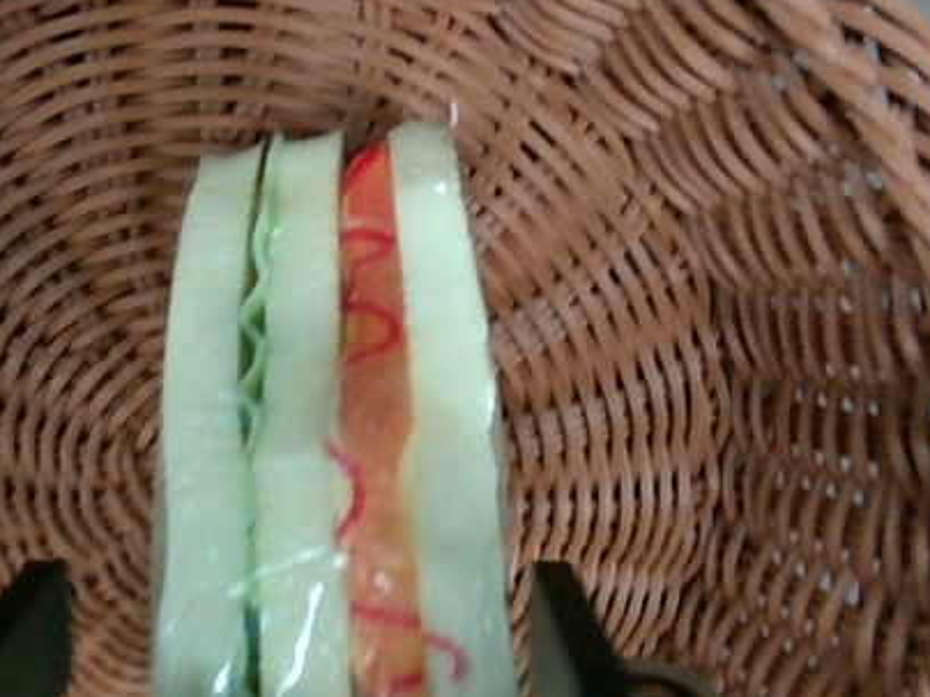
Pointing the fingers straight at the sandwich calls for a shift of 0.6 cm to the right and 3.1 cm up.
To point right at the basket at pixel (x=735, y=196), I need to shift 7.9 cm to the right and 7.0 cm up.
